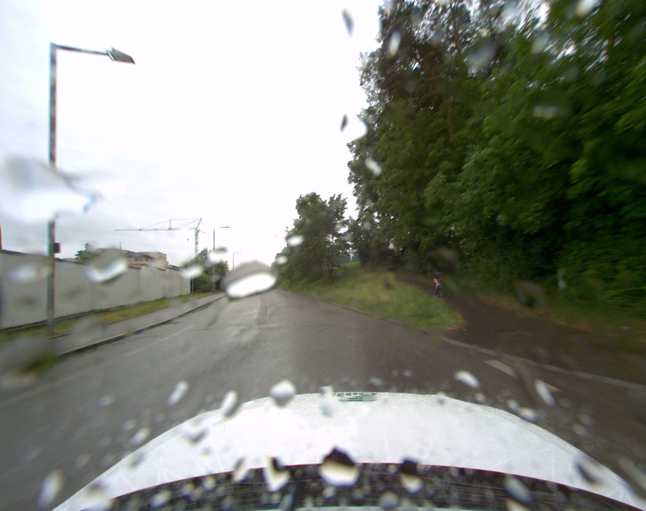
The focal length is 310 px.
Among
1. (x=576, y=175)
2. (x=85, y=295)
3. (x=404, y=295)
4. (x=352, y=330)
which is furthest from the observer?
(x=85, y=295)

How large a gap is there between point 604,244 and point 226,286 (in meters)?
58.3

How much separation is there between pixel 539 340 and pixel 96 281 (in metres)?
16.9

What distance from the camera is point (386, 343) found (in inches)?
259

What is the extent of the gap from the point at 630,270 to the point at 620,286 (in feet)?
1.96

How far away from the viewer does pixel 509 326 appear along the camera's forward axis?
718cm

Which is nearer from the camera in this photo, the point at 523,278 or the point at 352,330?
the point at 352,330

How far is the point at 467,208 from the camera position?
38.3ft

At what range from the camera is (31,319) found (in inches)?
402

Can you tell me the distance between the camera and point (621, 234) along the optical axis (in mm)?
6576

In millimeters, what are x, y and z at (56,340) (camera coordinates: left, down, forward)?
(6830, 2205, 8434)

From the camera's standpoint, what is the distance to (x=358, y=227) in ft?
107

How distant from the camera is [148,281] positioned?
21289 millimetres

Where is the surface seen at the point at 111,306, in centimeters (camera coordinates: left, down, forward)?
(1022, 250, 1584)

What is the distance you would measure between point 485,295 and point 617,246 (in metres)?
5.75

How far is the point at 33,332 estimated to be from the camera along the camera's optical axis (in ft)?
29.2

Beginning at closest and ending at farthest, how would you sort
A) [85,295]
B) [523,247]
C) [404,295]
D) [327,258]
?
[523,247] → [404,295] → [85,295] → [327,258]

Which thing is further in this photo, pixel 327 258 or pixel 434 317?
pixel 327 258

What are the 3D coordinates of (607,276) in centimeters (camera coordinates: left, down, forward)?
(-720, 51, 717)

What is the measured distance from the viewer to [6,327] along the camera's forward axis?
29.8ft

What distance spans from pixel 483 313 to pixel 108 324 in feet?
40.8

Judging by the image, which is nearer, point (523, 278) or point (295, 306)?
point (523, 278)

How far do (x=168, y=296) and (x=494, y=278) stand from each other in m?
23.8
